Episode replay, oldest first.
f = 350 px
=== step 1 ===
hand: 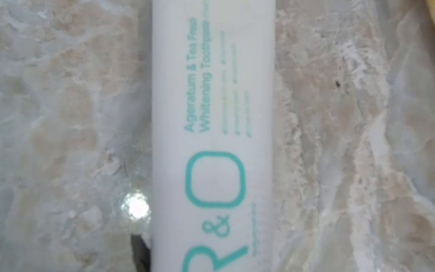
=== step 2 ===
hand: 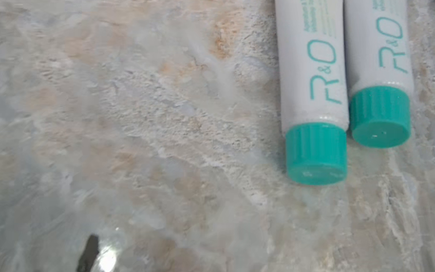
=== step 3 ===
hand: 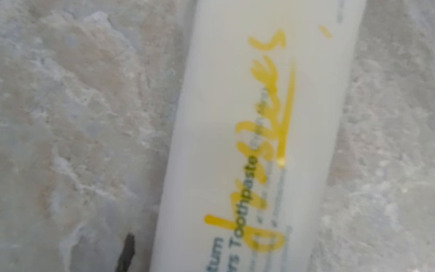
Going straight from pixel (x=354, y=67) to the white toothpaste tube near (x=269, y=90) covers 31 mm.
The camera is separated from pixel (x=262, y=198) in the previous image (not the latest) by 174 mm.
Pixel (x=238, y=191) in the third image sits 91 mm from the camera.
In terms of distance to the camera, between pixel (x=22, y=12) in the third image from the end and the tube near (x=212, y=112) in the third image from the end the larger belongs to pixel (x=22, y=12) in the third image from the end.
